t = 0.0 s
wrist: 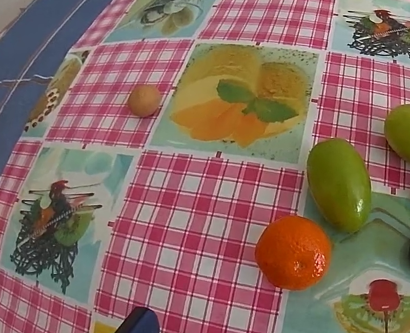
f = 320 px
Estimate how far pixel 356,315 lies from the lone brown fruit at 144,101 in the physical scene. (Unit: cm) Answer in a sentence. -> The lone brown fruit at 144,101 and pixel 356,315 sit about 21 centimetres from each other.
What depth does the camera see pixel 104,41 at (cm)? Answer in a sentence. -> In camera coordinates, pixel 104,41 has a depth of 33 centimetres.
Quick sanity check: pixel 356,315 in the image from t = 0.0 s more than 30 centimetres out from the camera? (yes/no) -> no
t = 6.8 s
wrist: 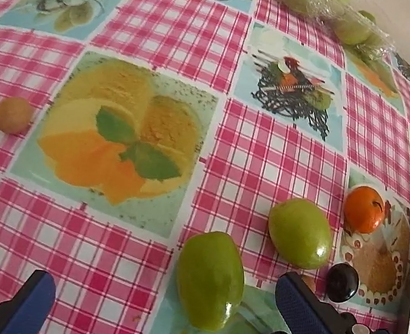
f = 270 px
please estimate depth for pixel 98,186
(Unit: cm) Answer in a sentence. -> Judging by eye, pixel 98,186 is 16 centimetres from the camera.
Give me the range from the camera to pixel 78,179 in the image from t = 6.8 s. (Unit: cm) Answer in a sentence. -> The camera is separated from pixel 78,179 in the image from t = 6.8 s by 15 centimetres.
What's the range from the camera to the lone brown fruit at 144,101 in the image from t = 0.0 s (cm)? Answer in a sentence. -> The camera is separated from the lone brown fruit at 144,101 in the image from t = 0.0 s by 24 centimetres.
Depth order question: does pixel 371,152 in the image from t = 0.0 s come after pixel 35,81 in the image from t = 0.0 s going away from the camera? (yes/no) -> no
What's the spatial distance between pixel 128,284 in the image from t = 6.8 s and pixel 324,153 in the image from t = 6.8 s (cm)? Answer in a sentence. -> The straight-line distance between pixel 128,284 in the image from t = 6.8 s and pixel 324,153 in the image from t = 6.8 s is 18 centimetres.
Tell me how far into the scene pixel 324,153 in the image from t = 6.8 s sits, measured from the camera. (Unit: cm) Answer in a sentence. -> From the lens, pixel 324,153 in the image from t = 6.8 s is about 22 centimetres away.
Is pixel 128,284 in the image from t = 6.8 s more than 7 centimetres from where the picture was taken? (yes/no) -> yes
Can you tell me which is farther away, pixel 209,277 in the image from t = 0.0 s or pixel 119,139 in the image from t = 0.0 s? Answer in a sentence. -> Looking at pixel 209,277 in the image from t = 0.0 s and pixel 119,139 in the image from t = 0.0 s, the one further back is pixel 119,139 in the image from t = 0.0 s.
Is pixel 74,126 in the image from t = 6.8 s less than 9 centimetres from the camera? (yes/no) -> no
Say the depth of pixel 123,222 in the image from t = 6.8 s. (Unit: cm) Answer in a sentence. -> Judging by eye, pixel 123,222 in the image from t = 6.8 s is 15 centimetres from the camera.
